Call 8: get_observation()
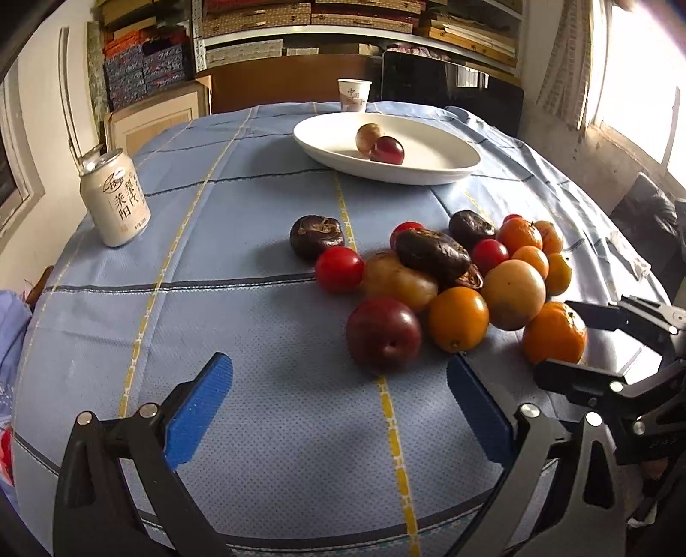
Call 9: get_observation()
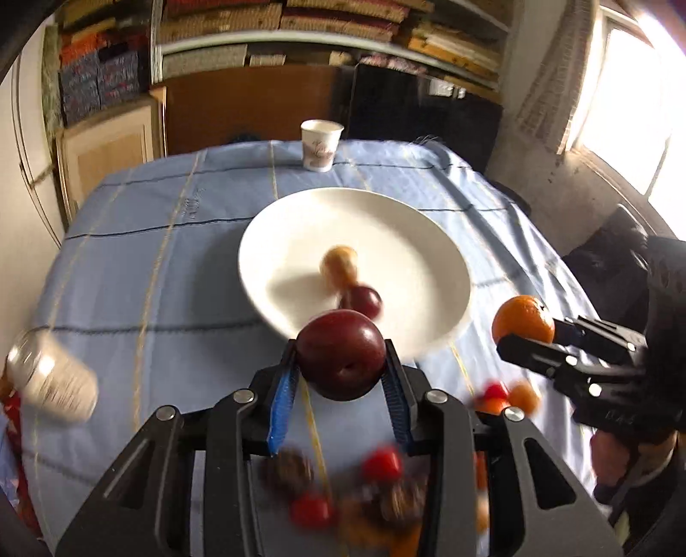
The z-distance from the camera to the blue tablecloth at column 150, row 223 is 30.9 cm.
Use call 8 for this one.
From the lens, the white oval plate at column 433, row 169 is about 22.9 cm away.
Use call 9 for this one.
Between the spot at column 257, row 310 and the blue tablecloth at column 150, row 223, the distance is 25.8 cm.
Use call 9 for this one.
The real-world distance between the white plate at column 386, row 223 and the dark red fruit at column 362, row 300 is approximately 17.0 cm.
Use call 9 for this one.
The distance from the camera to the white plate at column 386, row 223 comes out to 35.7 cm.
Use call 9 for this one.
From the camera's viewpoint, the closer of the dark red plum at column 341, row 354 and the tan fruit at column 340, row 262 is the dark red plum.
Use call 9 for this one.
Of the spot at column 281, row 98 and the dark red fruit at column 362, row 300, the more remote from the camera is the spot at column 281, row 98.
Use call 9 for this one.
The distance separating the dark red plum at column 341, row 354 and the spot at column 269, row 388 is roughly 2.9 cm.
